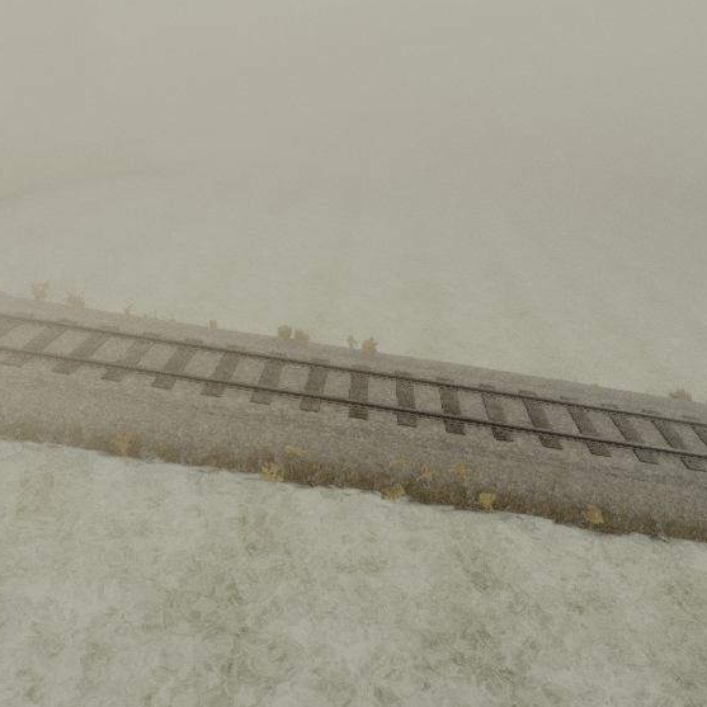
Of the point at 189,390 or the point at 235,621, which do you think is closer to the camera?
the point at 235,621

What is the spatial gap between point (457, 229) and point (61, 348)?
2839 centimetres

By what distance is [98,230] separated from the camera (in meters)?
22.0

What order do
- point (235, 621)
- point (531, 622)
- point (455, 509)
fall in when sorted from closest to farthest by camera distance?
point (235, 621), point (531, 622), point (455, 509)

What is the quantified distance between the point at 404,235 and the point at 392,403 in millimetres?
19955

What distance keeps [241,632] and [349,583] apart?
2395 mm

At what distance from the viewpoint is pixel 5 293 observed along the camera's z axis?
15.7 metres

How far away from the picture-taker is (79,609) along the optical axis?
8.04 meters

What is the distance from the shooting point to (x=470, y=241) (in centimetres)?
3047

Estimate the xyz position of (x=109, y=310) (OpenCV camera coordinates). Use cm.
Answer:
(-990, -178, 1634)

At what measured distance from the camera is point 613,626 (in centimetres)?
934

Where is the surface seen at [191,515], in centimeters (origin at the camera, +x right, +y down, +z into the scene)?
(-393, 391, 993)

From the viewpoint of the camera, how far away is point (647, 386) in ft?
58.2

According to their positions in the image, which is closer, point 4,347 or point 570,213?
point 4,347

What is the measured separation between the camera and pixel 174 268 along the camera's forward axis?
2006cm

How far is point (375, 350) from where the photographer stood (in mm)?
15593

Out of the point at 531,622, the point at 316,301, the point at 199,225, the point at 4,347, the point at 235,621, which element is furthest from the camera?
the point at 199,225

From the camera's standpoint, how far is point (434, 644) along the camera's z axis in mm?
8508

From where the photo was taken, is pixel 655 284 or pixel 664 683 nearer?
pixel 664 683
